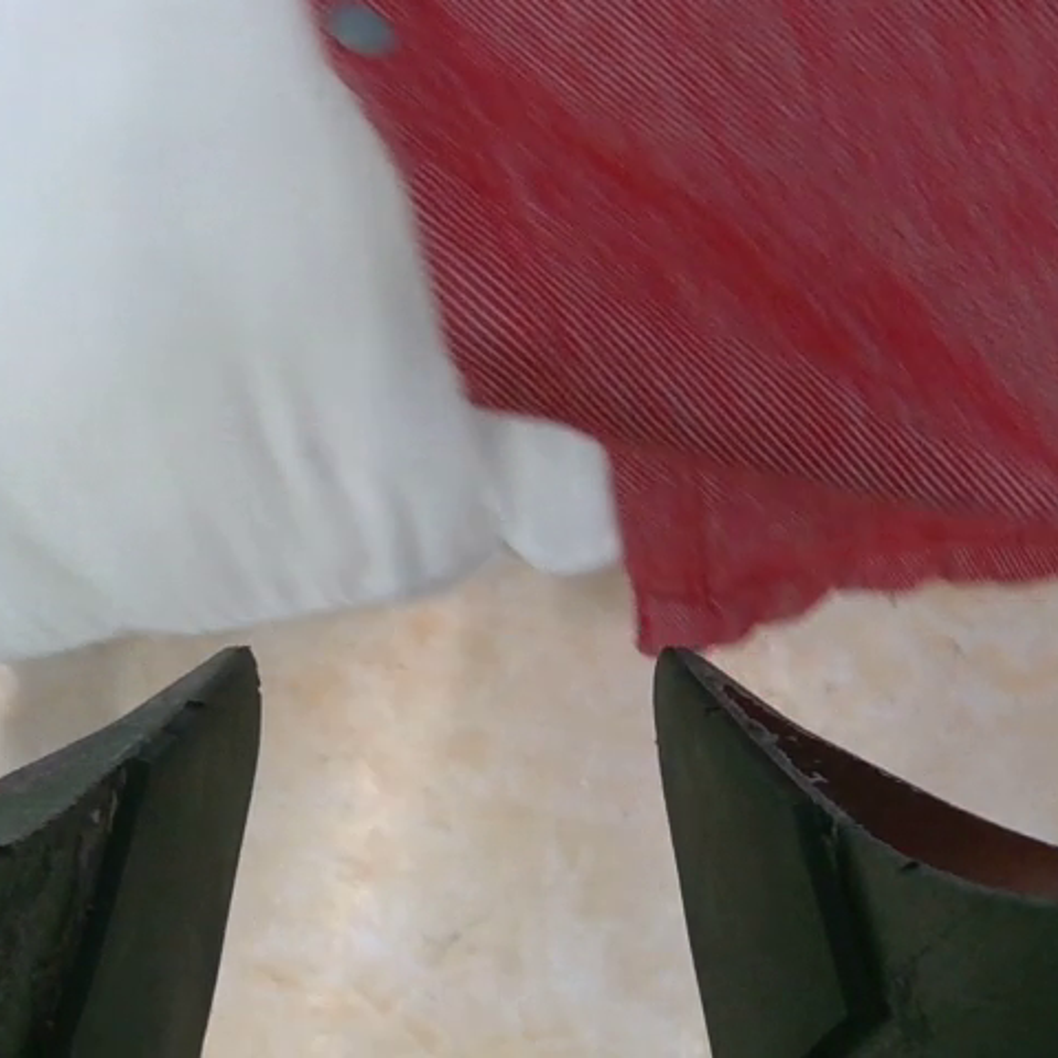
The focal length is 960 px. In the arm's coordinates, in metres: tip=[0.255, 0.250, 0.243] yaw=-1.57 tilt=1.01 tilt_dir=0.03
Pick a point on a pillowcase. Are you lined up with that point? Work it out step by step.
Pillowcase: at (984, 289)
Spot straight below the gripper: (496, 670)
Offset right in the image ~ 0.098 m
Offset up in the image ~ 0.071 m
Image right, in the arm's axes = (cos(yaw), sin(yaw)) = (cos(-1.57), sin(-1.57)) = (0.001, -1.000)
Image up, in the arm's axes = (-sin(yaw), cos(yaw)) = (1.000, 0.001)
Move = offset right * image right + offset up * image up = 0.098 * (0.001, -1.000) + 0.071 * (1.000, 0.001) = (0.071, -0.098) m
Goal = tip + move = (0.255, 0.250) + (0.071, -0.098) = (0.326, 0.152) m
Distance to move = sqrt(0.071**2 + (-0.098)**2) = 0.121 m
Lined up (within 0.02 m)? 0.121 >= 0.02, so no
